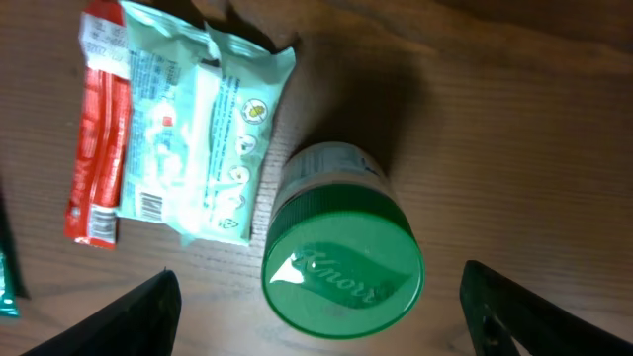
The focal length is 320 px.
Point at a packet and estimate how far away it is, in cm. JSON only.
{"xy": [91, 219], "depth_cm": 20.0}
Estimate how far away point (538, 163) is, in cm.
19.8
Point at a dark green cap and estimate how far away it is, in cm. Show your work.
Position in the image: (343, 266)
Endpoints: (263, 261), (421, 261)
Span in pixels = 421 - 263 = 158 px
Real span ~ 6.2 cm
Depth = focal length * real span / span in pixels = 320 * 6.2 / 158 = 12.6 cm
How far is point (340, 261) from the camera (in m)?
0.12
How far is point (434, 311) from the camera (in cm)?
24.7
